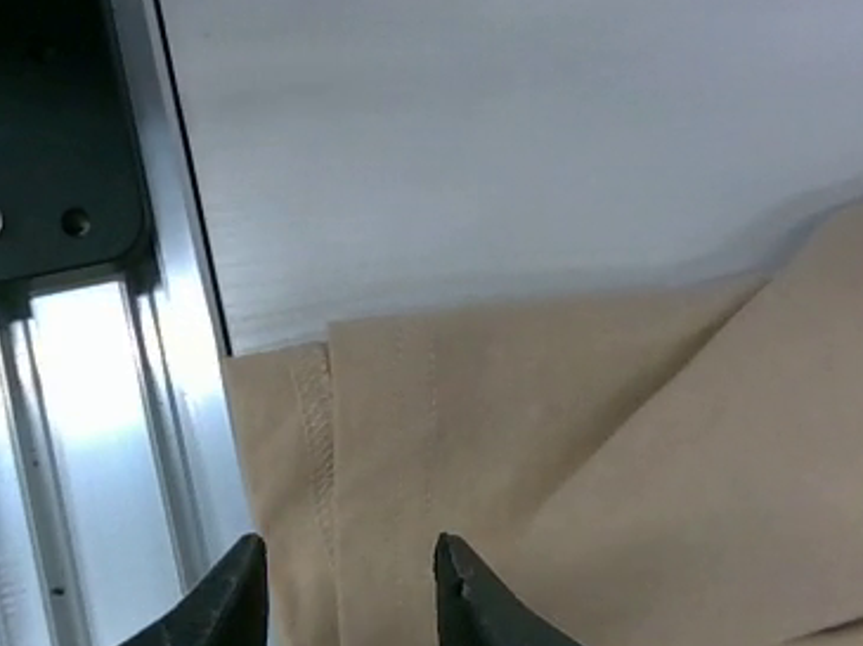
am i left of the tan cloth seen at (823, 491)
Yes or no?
Yes.
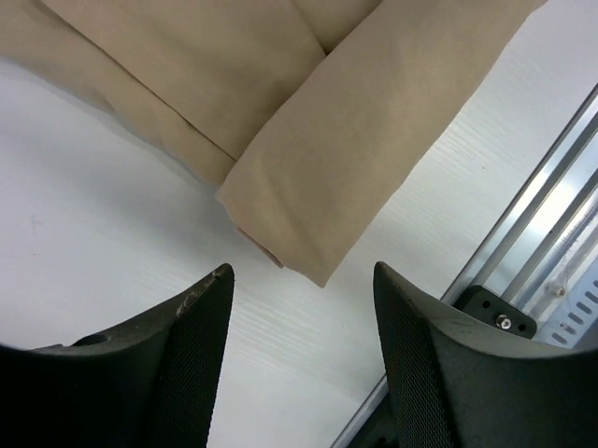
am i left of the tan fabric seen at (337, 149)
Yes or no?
Yes.
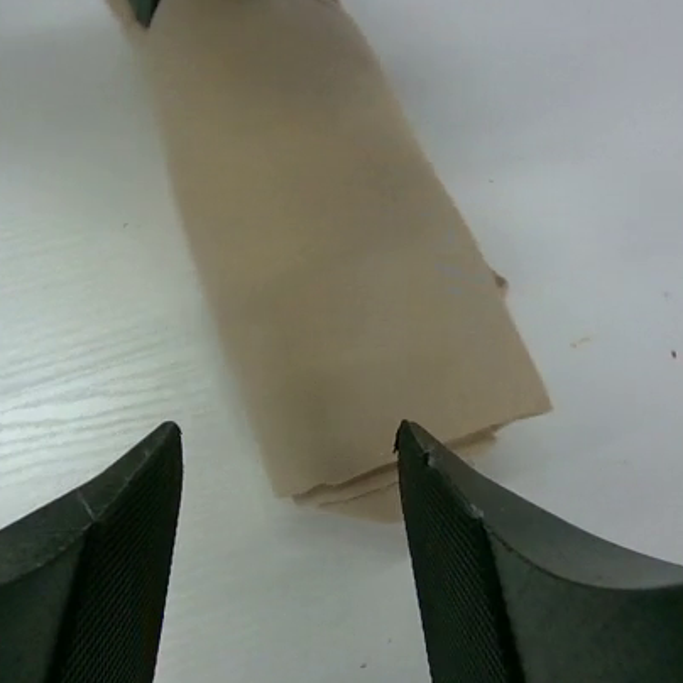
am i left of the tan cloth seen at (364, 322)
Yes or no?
Yes.
